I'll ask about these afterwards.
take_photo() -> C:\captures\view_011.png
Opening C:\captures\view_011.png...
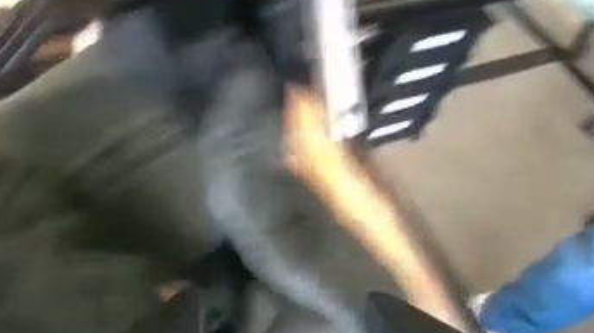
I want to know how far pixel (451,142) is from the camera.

66.8 inches

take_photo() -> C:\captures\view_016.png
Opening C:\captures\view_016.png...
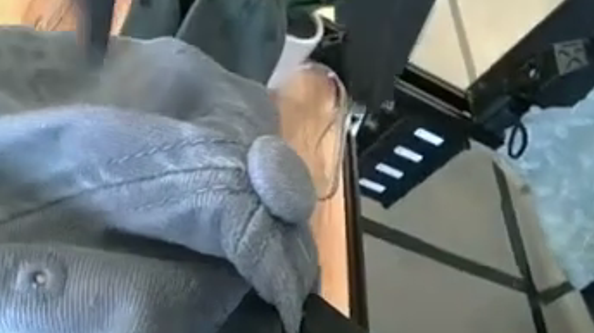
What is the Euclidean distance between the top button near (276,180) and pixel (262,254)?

0.6 inches

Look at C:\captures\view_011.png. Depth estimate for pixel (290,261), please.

5.7 inches

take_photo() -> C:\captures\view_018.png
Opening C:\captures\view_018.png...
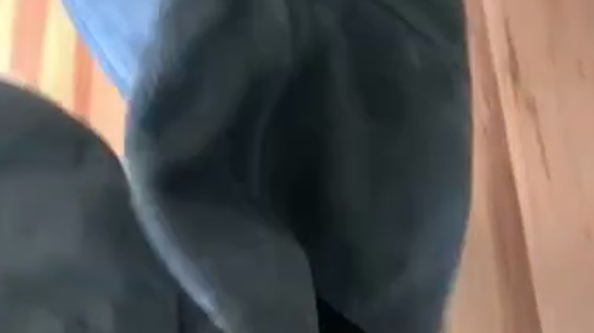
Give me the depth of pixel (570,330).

11.6 inches

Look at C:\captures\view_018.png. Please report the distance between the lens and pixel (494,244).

12.4 inches

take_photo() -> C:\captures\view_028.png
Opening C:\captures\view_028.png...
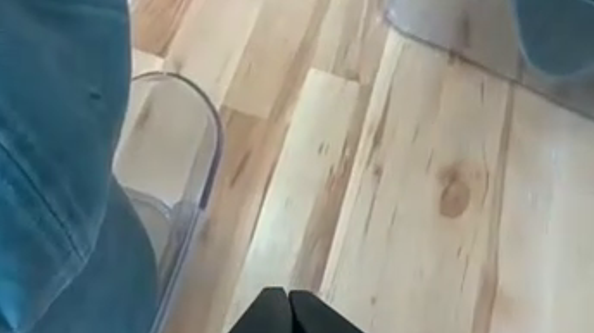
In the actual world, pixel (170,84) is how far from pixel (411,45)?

6.6 inches

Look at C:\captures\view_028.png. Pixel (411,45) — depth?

15.8 inches

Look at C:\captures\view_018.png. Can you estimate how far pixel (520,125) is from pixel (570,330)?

4.6 inches

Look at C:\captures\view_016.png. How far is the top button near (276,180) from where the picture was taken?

4.1 inches

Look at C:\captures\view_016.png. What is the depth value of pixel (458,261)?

85.4 inches

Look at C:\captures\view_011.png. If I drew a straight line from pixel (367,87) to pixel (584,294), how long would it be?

28.0 inches

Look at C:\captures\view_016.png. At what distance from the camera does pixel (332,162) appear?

25.5 inches

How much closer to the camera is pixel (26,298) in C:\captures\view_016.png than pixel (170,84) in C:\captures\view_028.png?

9.7 inches

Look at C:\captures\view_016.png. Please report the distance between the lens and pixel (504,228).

98.0 inches

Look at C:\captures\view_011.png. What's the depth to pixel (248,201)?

5.8 inches

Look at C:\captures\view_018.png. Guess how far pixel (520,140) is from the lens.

13.2 inches

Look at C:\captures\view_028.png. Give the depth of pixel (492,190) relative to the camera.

14.2 inches

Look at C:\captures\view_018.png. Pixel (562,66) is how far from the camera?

13.7 inches

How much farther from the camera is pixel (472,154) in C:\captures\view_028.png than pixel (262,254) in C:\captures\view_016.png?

10.7 inches

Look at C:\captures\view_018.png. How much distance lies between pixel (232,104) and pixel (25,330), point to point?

4.5 inches

